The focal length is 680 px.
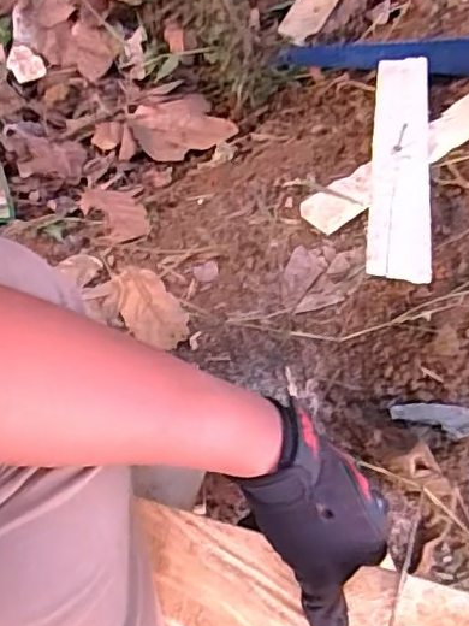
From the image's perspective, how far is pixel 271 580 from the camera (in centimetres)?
47.3

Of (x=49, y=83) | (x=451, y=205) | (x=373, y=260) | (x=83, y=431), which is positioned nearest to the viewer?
(x=83, y=431)

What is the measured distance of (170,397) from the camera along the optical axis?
37.7 centimetres

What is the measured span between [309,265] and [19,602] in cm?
41.6

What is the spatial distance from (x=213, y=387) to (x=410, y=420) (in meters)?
0.287

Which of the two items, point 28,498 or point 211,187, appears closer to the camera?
point 28,498

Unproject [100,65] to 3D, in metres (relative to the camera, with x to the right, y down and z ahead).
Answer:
(-0.192, -0.344, 0.969)

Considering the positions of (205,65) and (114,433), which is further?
(205,65)

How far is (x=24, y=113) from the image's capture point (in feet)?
2.978

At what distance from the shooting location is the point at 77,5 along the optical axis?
98.7cm

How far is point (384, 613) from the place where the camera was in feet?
1.522

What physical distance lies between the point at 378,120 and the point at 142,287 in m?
0.318

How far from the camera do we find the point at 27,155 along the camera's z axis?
847mm

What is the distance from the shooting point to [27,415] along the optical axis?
1.122 ft

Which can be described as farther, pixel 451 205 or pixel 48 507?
pixel 451 205

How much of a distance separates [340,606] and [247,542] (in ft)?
0.243

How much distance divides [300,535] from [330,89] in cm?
63.7

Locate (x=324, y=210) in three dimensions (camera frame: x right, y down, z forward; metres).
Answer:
(0.083, -0.097, 0.684)

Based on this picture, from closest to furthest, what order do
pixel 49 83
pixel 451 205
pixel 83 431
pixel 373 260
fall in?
pixel 83 431, pixel 373 260, pixel 451 205, pixel 49 83

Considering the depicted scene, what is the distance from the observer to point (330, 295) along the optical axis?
65.1 centimetres

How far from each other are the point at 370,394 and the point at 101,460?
33.0cm

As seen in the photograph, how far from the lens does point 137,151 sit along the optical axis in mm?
888

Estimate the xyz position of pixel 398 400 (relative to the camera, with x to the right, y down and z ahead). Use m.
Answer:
(0.146, 0.081, 0.638)
